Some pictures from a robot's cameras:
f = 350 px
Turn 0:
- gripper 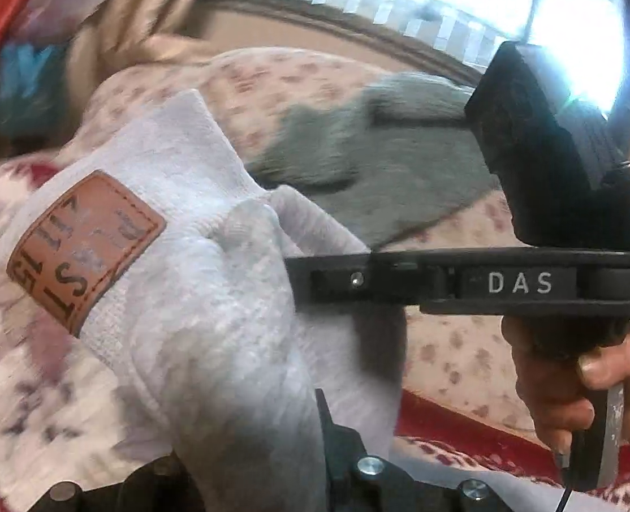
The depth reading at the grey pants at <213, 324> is 76 mm.
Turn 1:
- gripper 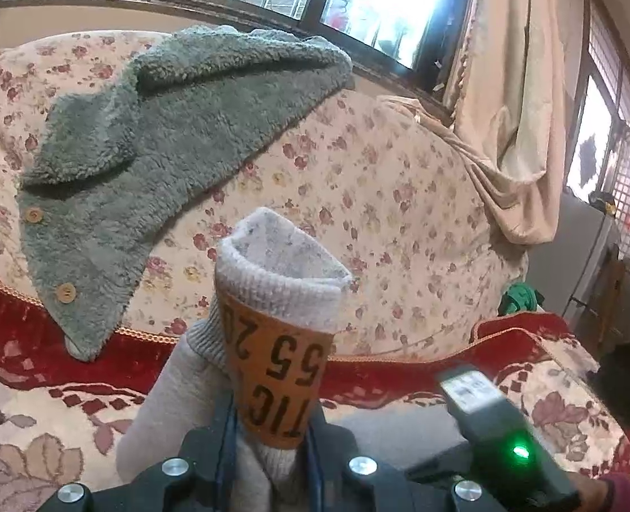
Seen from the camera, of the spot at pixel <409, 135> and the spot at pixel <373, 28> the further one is the spot at pixel <373, 28>.
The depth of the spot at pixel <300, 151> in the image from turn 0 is 496 mm.
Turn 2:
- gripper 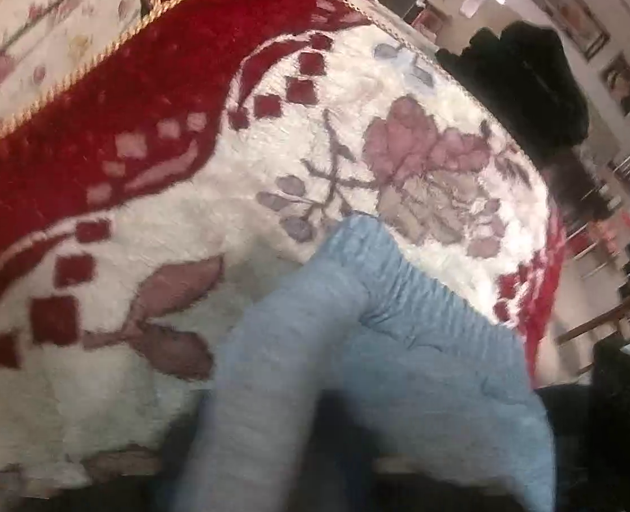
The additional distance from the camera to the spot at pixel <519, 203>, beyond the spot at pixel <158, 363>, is 183 mm.
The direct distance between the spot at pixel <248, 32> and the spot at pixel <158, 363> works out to 283 mm.
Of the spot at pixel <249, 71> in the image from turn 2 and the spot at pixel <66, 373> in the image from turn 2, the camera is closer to the spot at pixel <66, 373> in the image from turn 2.
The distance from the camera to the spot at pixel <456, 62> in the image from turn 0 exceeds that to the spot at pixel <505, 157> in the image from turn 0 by 691 mm.
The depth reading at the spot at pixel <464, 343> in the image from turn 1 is 776 mm.
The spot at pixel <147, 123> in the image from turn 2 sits 233 mm from the camera.
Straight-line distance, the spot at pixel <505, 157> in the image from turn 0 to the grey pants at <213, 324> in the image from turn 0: 124 mm.
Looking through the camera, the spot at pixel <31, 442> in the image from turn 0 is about 173 mm away.
